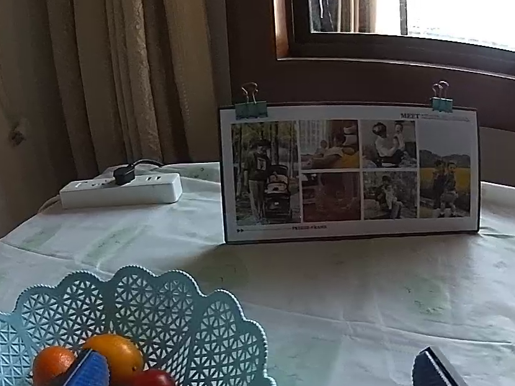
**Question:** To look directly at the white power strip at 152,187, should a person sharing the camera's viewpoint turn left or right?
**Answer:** left

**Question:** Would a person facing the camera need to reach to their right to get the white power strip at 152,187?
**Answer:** yes

